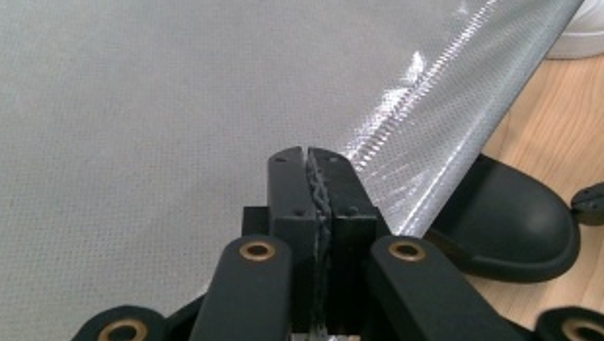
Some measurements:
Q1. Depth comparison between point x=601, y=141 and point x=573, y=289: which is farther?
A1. point x=601, y=141

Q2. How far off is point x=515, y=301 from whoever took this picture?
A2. 12 in

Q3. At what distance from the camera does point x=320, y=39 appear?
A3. 7 in

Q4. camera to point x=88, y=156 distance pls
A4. 5 in

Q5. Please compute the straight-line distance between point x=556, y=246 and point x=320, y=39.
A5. 9 in

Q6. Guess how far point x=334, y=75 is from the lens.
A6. 7 in

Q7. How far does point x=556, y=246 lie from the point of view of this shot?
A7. 11 in

